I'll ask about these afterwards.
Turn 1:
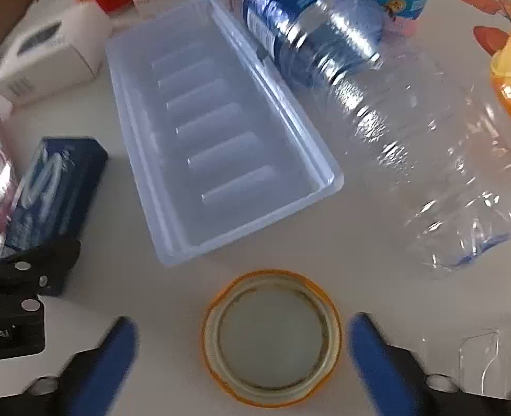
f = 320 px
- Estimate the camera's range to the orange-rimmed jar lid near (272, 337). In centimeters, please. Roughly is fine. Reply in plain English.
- Approximately 13 centimetres.
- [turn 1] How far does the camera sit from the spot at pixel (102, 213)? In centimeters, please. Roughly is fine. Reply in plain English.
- 16 centimetres from the camera.
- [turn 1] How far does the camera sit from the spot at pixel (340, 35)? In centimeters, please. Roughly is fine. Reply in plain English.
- Roughly 11 centimetres from the viewpoint.
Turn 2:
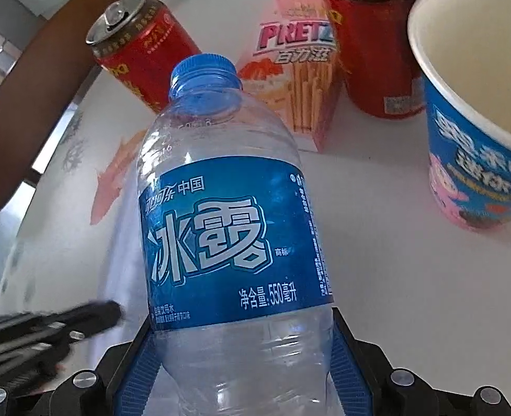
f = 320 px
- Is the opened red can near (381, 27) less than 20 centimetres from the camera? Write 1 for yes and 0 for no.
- 1
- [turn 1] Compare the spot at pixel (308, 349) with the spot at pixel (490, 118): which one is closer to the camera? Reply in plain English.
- I'd say the spot at pixel (308, 349).
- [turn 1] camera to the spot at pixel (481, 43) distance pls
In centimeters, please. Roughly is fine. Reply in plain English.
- About 17 centimetres.
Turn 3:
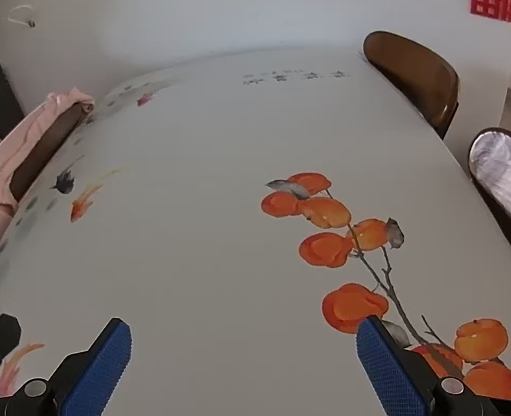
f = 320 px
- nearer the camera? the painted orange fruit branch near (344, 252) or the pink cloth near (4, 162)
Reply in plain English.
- The painted orange fruit branch is nearer the lens.
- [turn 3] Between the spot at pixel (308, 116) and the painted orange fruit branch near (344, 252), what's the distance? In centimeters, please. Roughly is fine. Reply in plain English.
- Roughly 30 centimetres.
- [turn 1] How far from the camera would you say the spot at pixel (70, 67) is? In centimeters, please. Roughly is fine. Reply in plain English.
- I'd estimate 19 centimetres.
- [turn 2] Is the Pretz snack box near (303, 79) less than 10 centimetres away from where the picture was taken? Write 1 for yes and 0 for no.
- 0
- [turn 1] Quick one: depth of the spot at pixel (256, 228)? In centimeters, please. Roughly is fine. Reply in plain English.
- It's about 14 centimetres away.
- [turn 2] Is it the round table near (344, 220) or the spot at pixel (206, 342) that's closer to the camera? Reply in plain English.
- The spot at pixel (206, 342), it seems.
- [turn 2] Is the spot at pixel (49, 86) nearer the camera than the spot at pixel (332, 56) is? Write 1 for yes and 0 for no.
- 0
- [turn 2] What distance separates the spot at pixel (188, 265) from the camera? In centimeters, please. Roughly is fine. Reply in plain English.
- Looks like 8 centimetres.
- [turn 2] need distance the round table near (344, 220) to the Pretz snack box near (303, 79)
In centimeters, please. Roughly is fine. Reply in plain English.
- Estimated: 10 centimetres.
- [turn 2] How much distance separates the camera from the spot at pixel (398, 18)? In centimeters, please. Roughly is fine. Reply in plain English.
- The camera is 12 centimetres from the spot at pixel (398, 18).
